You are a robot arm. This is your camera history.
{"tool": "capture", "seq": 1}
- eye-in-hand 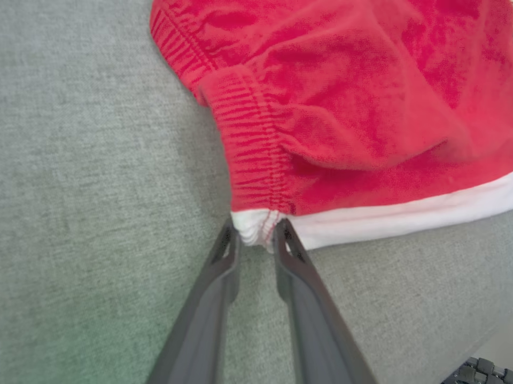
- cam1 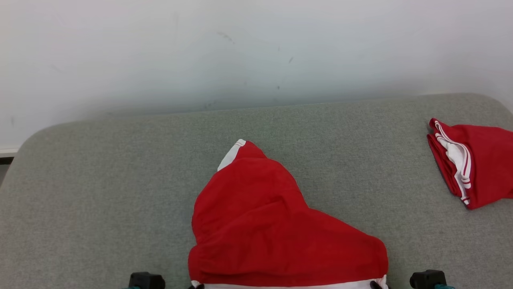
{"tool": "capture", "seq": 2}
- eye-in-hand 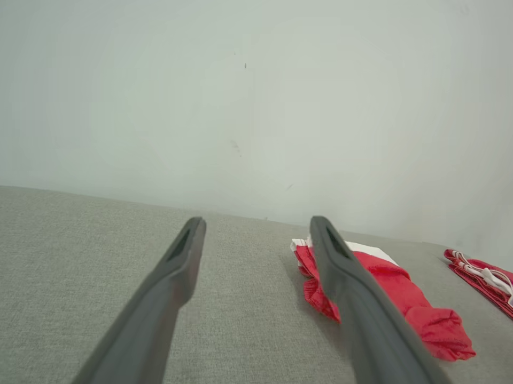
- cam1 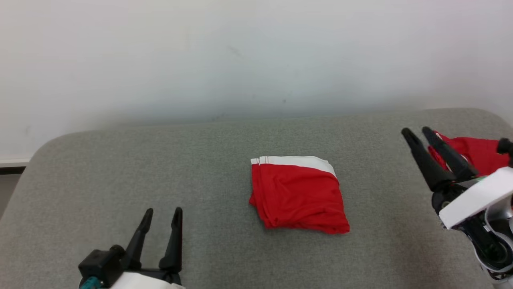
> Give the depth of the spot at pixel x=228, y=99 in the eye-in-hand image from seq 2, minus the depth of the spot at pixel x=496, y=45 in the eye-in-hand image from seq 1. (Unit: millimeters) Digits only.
369
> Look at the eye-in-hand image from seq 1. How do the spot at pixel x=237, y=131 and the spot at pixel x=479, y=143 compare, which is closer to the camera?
spot at pixel x=237, y=131
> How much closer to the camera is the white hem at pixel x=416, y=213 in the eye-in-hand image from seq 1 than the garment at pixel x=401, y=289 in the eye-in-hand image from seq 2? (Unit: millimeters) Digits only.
141
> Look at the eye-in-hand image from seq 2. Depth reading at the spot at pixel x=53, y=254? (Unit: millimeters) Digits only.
255
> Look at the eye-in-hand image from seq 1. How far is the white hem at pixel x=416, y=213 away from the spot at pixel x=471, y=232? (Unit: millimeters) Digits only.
64
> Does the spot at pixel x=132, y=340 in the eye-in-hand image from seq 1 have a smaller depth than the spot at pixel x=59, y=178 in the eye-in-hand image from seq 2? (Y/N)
Y
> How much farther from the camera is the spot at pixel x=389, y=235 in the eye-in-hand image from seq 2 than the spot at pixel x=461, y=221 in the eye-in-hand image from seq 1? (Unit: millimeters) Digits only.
663
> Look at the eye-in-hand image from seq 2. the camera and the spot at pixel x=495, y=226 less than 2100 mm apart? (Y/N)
Y
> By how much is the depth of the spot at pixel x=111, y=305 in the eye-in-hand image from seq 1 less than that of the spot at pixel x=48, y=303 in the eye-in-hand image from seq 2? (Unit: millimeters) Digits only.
121
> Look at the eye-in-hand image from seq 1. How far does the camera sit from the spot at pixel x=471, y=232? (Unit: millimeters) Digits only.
183
